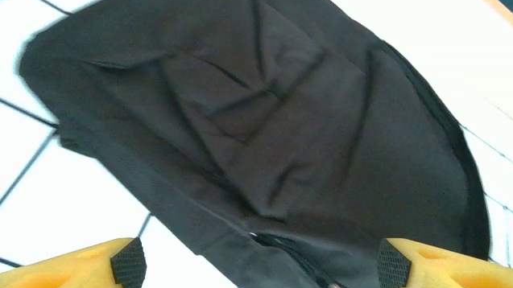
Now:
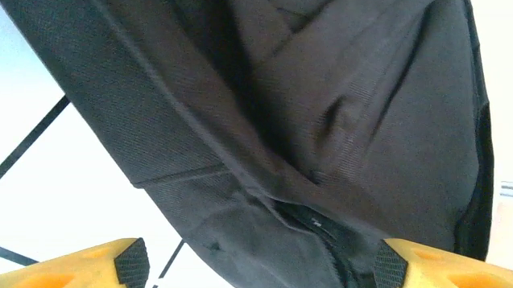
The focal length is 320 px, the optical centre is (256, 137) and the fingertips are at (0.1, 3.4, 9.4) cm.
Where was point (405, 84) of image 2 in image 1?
[360, 137]
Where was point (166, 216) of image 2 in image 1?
[221, 271]
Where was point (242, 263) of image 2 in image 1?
out of view
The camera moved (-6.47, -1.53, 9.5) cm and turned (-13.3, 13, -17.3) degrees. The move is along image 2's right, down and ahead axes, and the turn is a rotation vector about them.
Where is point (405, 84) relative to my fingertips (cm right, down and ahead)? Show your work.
Same point in image 1: (360, 137)
Lens distortion: small
Corrected for the turn = (360, 137) rotated by (13.3, -13, 17.3) degrees = (292, 84)
Disparity in x = 292 - 405 = -113 px
Pixels from centre = 292 - 256 = 36 px
Depth = (focal length * move right - pixels from centre * move ahead) / disparity = (320 * (-6.47) - 36 * 9.5) / (-113) = (-2070.4 - 342) / (-113) = -2412.4 / (-113) = 21.3 cm
Right of the camera = (x - centre x) * depth / focal length = (405 - 256) * 21.3 / 320 = 9.9 cm
Down from the camera = (y - centre y) * depth / focal length = (84 - 137) * 21.3 / 320 = -3.5 cm
Offset = (right, down, depth) - fingertips = (9.9, -3.5, 21.3) - (0.1, 3.4, 9.4) = (9.8, -6.9, 11.9) cm
If I closed now, would that point be between the fingertips? no
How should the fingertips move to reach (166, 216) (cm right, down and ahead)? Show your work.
Same point in image 1: (221, 271)
Lens distortion: small
Corrected for the turn = (221, 271) rotated by (13.3, -13, 17.3) degrees = (122, 169)
Disparity in y = 169 - 216 = -47 px
Pixels from centre = 169 - 137 = 32 px
Depth = (focal length * move down - pixels from centre * move ahead) / disparity = (320 * (-1.53) - 32 * 9.5) / (-47) = (-489.6 - 304) / (-47) = -793.6 / (-47) = 16.9 cm
Right of the camera = (x - centre x) * depth / focal length = (166 - 256) * 16.9 / 320 = -4.8 cm
Down from the camera = (y - centre y) * depth / focal length = (216 - 137) * 16.9 / 320 = 4.2 cm
Offset = (right, down, depth) - fingertips = (-4.8, 4.2, 16.9) - (0.1, 3.4, 9.4) = (-4.9, 0.8, 7.5) cm
If I closed now, would that point be between the fingertips? no
